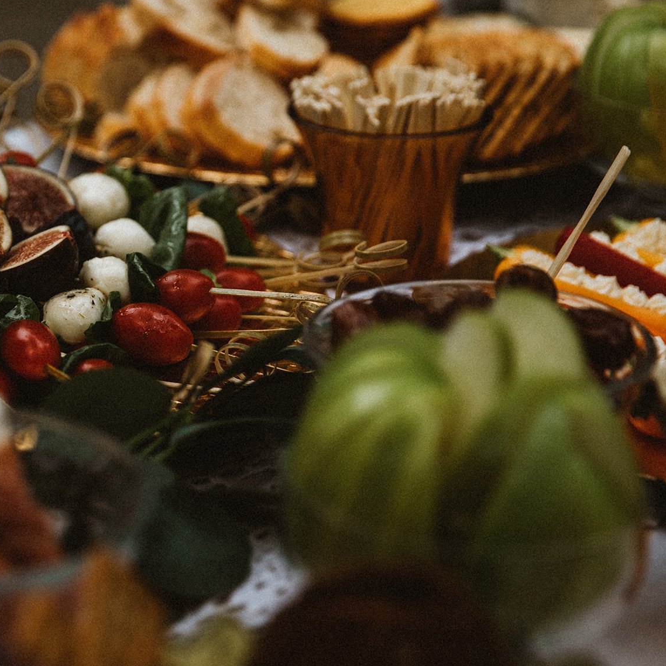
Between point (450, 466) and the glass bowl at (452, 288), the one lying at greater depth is the glass bowl at (452, 288).
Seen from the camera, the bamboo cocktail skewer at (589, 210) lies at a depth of 62 centimeters.
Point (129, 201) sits 78 centimeters from the camera.
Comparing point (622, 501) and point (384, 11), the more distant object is point (384, 11).
